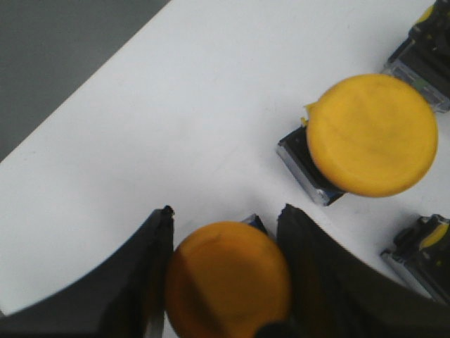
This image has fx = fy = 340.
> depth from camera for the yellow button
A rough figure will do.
About 10cm.
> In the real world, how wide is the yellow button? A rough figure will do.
About 4cm.
